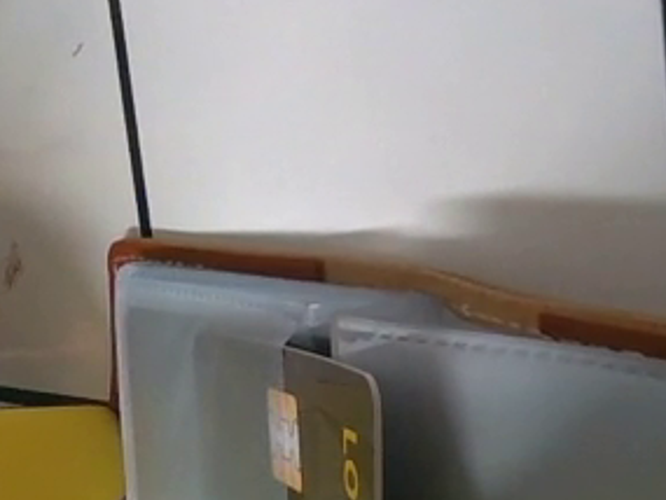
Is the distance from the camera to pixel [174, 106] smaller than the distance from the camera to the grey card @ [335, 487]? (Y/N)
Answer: N.
